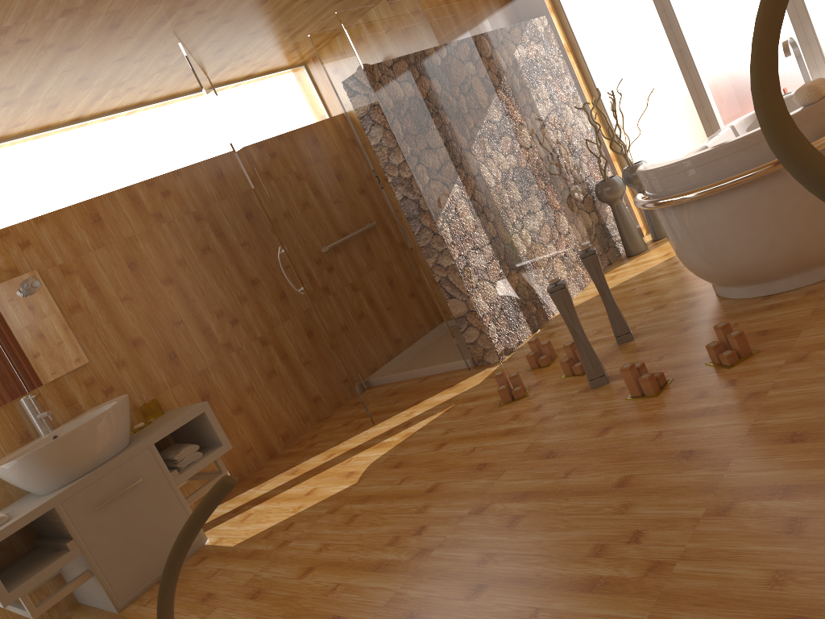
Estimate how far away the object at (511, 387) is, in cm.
329.0
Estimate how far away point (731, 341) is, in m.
2.544
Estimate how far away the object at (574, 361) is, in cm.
322.3
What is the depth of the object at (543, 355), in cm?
355.2
